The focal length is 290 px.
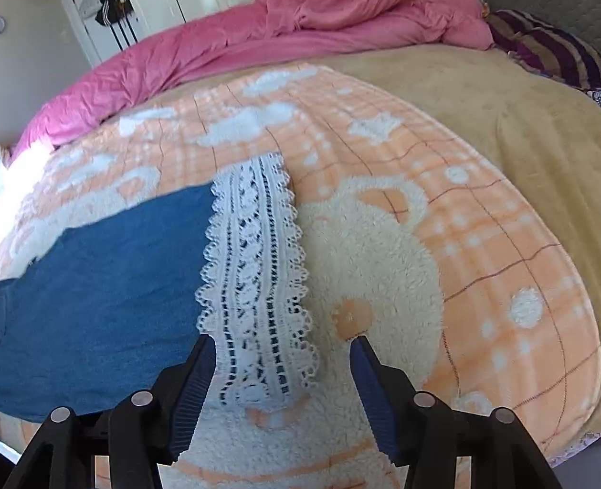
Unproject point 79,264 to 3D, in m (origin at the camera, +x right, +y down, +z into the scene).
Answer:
(-0.221, 0.015, 0.233)

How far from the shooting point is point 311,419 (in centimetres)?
13.1

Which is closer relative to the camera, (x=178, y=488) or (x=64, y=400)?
(x=178, y=488)

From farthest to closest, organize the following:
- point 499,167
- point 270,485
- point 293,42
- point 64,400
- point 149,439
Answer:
point 293,42, point 499,167, point 64,400, point 270,485, point 149,439

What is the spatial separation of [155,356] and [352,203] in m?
0.18

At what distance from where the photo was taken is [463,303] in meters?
0.15

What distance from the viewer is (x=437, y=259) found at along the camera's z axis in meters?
0.18

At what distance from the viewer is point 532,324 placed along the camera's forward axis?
12.8 cm

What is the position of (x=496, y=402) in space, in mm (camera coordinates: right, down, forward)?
(106, 80, 113)

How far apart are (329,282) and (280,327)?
0.04m

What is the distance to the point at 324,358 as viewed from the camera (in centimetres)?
14.8

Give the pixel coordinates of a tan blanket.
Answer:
[572, 170]

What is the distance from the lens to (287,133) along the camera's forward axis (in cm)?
33.4

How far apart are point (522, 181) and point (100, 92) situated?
1046mm

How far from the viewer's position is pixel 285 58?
25.18 inches

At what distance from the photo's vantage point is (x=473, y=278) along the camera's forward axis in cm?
16.3

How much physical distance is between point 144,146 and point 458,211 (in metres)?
0.46

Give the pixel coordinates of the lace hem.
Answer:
(257, 280)

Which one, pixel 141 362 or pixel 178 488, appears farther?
pixel 141 362
